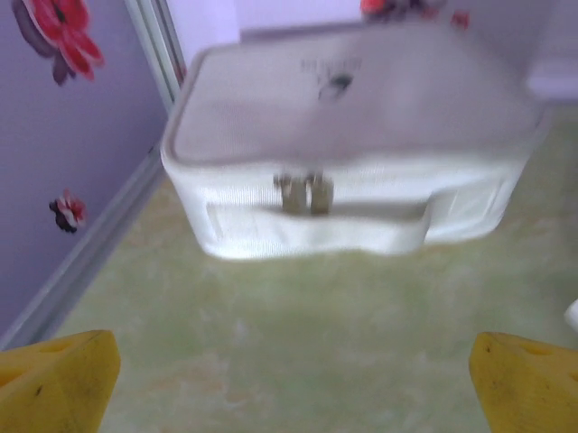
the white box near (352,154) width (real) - 24 cm
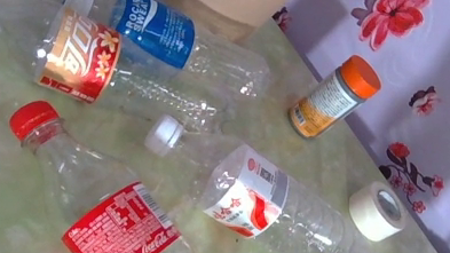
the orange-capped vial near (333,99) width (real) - 5 cm
